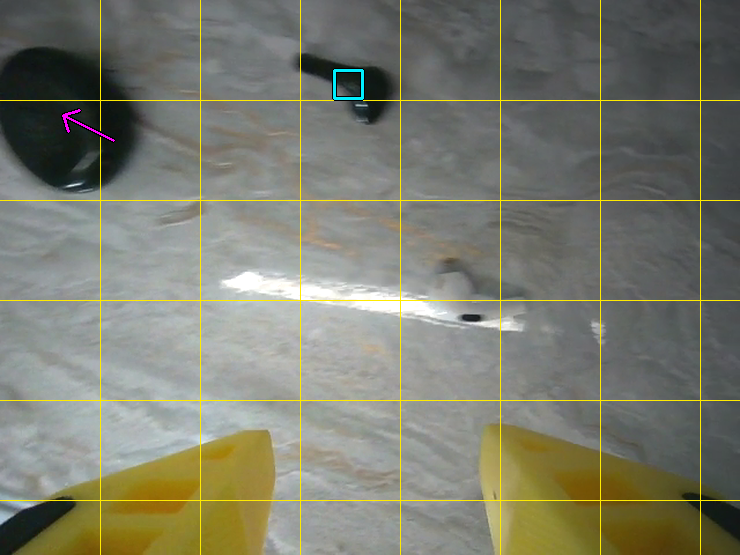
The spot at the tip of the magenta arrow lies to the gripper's left.
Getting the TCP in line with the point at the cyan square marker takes 1cm left and 7cm up.
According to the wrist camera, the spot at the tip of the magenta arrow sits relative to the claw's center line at 6cm up.
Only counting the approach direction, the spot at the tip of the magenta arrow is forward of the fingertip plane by 9cm.
